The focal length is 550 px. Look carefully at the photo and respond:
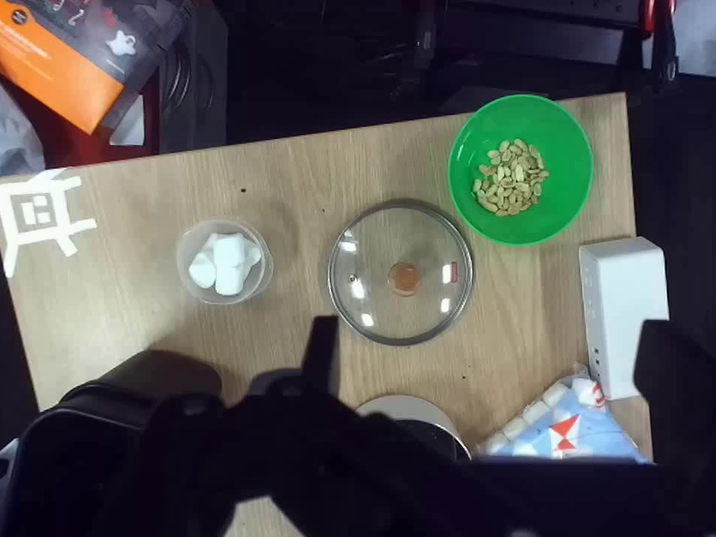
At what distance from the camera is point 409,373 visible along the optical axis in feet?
2.183

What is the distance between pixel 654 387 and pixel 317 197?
1.684ft

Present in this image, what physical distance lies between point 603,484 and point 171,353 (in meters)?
0.623

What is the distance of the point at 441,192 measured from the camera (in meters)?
0.636

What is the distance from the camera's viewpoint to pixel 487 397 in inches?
26.42

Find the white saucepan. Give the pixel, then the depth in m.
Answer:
(403,407), 0.630 m

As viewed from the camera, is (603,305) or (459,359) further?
(459,359)

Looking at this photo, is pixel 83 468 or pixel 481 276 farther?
pixel 481 276

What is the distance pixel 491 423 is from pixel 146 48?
2.163ft

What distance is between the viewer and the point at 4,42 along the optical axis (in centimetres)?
73.3

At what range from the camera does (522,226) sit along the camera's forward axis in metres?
0.609

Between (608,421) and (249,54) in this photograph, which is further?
(249,54)

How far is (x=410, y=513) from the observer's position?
0.254 feet

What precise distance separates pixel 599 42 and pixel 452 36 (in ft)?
0.543

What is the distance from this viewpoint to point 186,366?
63.1 centimetres

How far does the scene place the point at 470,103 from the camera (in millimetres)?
776

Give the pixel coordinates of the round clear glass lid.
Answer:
[400,274]

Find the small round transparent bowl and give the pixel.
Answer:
(191, 242)

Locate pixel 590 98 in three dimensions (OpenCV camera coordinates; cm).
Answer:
(27.3, -19.9, 62.8)

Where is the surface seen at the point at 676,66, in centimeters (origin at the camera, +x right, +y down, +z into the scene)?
(32.8, -20.8, 54.8)
